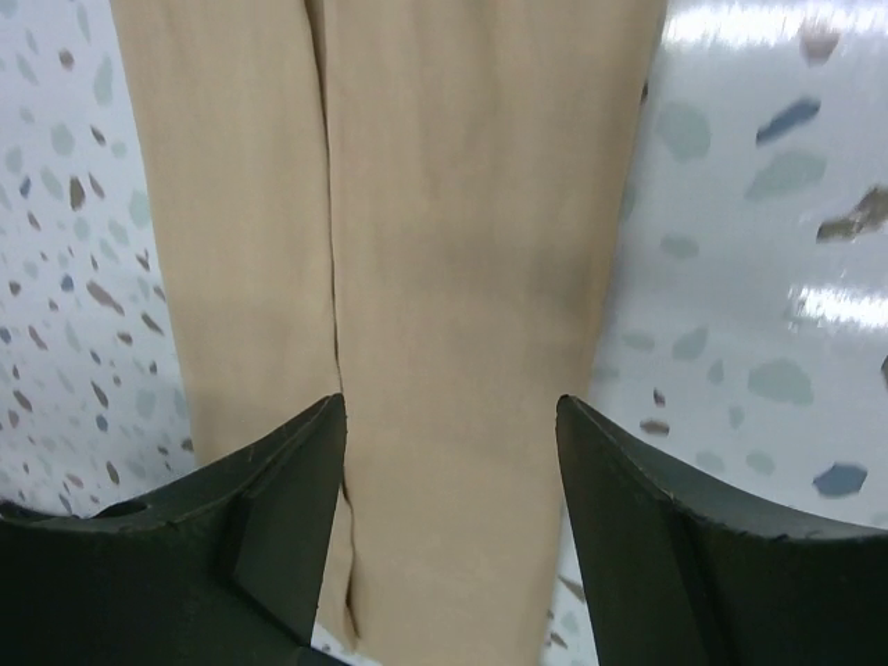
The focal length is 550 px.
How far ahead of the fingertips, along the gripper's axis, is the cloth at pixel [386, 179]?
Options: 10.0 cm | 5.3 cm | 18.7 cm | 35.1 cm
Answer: 10.0 cm
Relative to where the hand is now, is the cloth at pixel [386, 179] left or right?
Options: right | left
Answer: left
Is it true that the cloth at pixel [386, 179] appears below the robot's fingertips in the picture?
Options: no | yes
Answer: no
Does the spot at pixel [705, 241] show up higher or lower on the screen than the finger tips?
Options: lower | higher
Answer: higher
